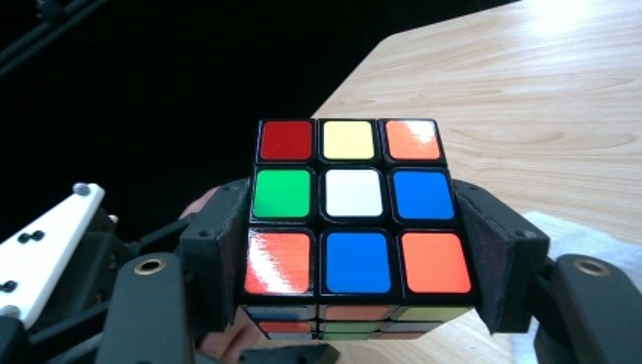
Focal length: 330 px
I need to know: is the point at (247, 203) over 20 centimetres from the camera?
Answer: Nope.
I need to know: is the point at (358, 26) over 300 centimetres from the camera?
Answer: Nope.
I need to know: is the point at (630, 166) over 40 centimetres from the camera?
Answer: Nope.
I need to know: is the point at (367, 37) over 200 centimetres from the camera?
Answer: Nope.
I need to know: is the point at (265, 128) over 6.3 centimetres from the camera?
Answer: Yep.
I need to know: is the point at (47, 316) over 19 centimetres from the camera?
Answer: Nope.
